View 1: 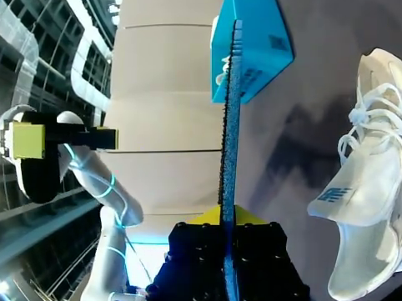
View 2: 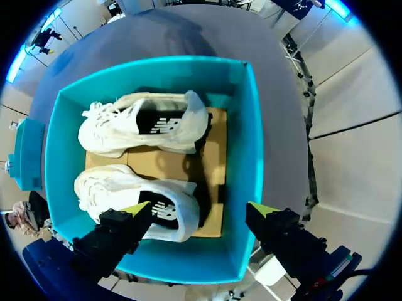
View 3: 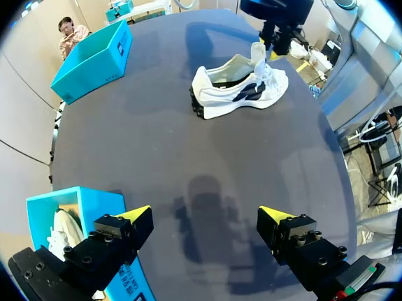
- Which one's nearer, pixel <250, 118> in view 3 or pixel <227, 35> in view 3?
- Pixel <250, 118> in view 3.
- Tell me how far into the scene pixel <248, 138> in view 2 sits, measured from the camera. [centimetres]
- Approximately 15.4 cm.
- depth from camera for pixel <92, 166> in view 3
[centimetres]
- Approximately 32.7 cm.
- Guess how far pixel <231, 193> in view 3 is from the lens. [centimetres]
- Approximately 29.7 cm.
